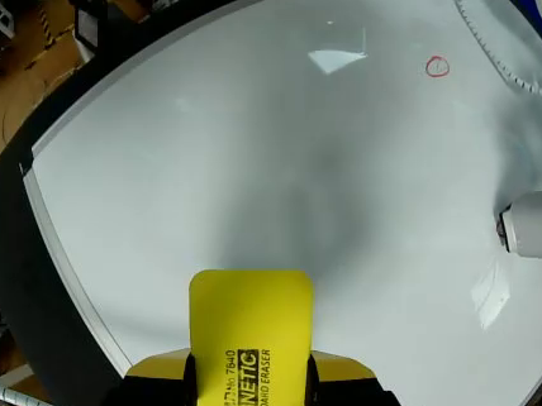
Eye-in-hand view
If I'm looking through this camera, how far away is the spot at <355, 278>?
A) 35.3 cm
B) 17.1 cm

B

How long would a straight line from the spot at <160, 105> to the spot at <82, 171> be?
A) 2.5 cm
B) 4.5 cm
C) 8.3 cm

C

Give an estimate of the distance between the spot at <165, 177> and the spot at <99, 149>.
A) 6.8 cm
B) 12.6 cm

A

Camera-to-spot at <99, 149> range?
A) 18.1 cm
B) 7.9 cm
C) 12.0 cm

A

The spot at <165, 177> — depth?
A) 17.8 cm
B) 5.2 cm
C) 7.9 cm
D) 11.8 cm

A

